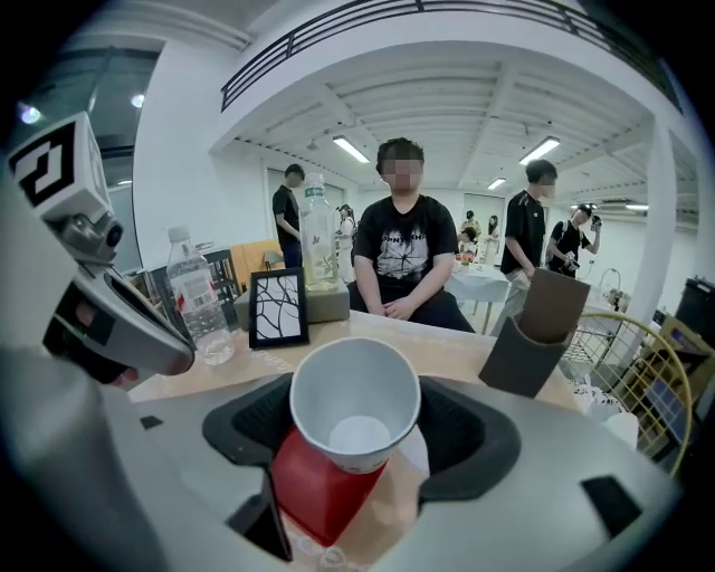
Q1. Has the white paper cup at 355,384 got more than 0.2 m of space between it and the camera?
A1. nope

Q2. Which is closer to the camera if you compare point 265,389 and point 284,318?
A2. point 265,389

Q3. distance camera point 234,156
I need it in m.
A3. approx. 2.013 m

